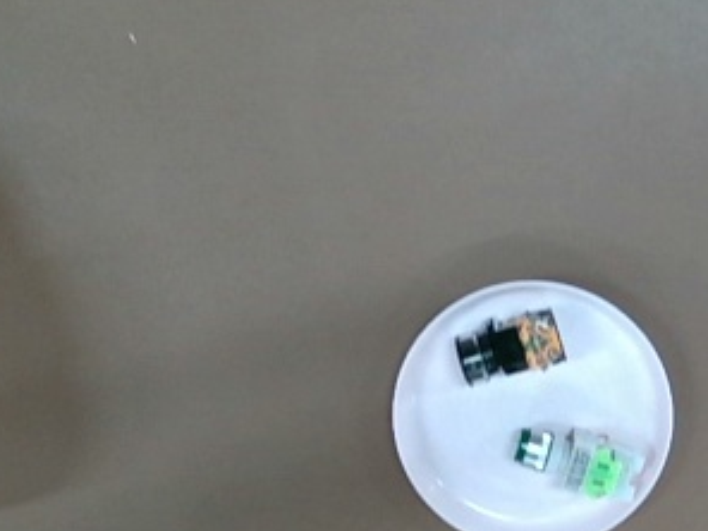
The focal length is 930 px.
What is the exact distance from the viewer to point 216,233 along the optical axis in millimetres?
639

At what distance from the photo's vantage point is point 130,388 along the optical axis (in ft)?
2.192

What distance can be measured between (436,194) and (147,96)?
198 mm

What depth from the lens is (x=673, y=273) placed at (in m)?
0.580

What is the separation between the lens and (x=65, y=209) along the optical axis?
0.658 metres

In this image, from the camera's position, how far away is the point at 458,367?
1.998 ft

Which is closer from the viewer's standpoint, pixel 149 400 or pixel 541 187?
pixel 541 187

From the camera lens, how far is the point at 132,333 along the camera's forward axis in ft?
2.170

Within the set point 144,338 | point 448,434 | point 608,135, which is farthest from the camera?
point 144,338

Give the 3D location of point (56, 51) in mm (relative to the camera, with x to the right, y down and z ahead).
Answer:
(-188, -137, 644)

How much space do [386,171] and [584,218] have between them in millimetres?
132

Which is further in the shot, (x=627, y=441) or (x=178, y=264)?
(x=178, y=264)

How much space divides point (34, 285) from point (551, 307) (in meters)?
0.351

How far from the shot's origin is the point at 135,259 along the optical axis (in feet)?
2.145

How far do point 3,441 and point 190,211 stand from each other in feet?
0.715

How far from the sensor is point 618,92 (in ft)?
1.877

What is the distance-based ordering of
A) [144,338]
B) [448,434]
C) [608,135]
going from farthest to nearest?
[144,338] → [448,434] → [608,135]

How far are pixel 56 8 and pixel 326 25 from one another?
0.576ft

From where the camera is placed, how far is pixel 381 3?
1.954ft

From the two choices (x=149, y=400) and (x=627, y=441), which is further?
(x=149, y=400)

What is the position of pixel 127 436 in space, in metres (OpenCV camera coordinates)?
(-0.155, 0.120, 0.674)

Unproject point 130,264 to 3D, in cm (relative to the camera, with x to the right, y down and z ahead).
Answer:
(-14.7, 0.0, 65.5)

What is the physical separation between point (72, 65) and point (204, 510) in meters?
0.312
